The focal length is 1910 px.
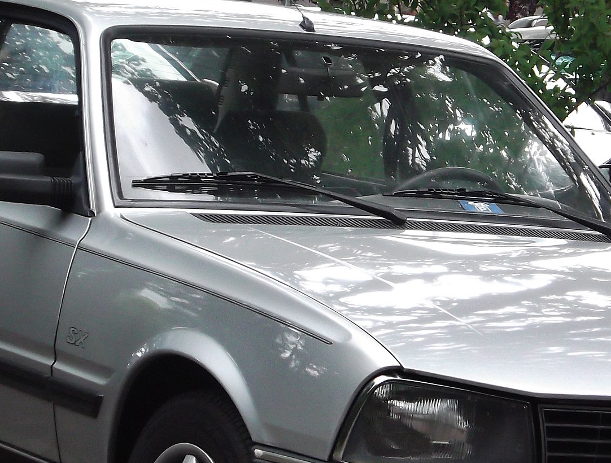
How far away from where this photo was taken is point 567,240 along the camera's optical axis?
5.26 meters

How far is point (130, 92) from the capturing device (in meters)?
5.27

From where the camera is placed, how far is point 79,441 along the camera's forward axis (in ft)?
16.1

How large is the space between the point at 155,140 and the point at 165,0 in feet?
2.54

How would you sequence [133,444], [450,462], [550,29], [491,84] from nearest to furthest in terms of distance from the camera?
1. [450,462]
2. [133,444]
3. [491,84]
4. [550,29]

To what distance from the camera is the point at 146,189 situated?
506 centimetres

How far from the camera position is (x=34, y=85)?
564cm

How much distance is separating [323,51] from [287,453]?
1.78m

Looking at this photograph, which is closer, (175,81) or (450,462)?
(450,462)

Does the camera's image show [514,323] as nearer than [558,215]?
Yes

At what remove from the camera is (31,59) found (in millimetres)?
5708

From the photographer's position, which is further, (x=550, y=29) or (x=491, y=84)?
(x=550, y=29)

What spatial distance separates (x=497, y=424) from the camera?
4.09m

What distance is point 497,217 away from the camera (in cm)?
529

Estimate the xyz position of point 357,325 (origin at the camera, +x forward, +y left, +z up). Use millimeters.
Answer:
(4128, -113, -203)

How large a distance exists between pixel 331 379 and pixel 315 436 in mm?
126

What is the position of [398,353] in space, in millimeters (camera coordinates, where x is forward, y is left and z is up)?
(4042, -196, -258)

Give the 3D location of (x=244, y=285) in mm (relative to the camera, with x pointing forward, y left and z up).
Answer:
(4411, 141, -124)

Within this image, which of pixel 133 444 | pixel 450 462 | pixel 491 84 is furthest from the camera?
pixel 491 84

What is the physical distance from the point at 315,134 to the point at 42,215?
0.79m

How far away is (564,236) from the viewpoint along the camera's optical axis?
5299mm

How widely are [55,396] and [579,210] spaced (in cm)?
163

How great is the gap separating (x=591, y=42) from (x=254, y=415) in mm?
5249
